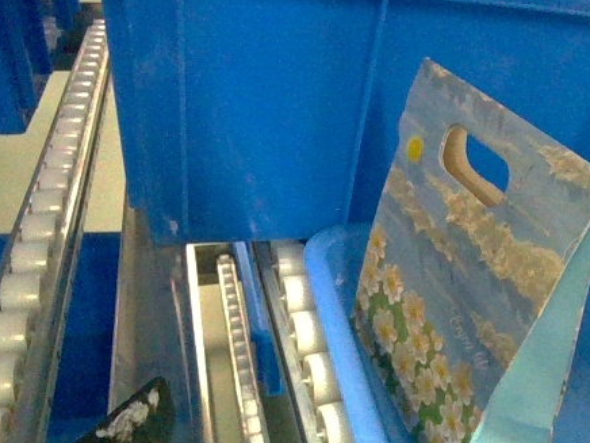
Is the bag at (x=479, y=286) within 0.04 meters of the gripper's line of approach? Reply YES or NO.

NO

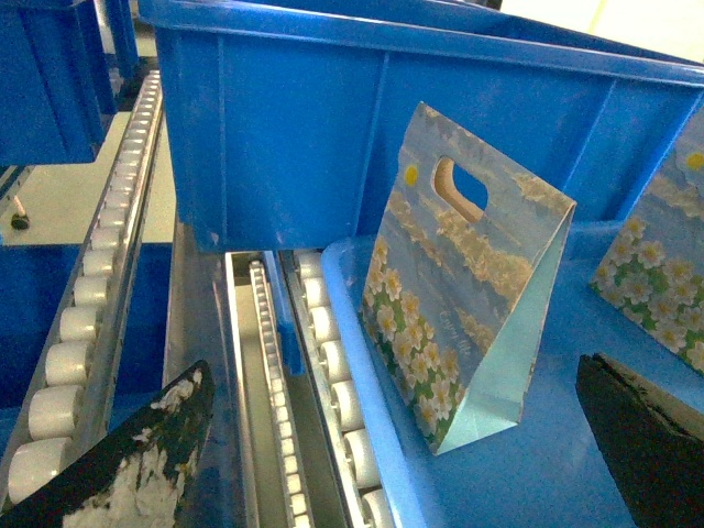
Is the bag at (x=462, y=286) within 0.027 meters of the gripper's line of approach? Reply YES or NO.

NO

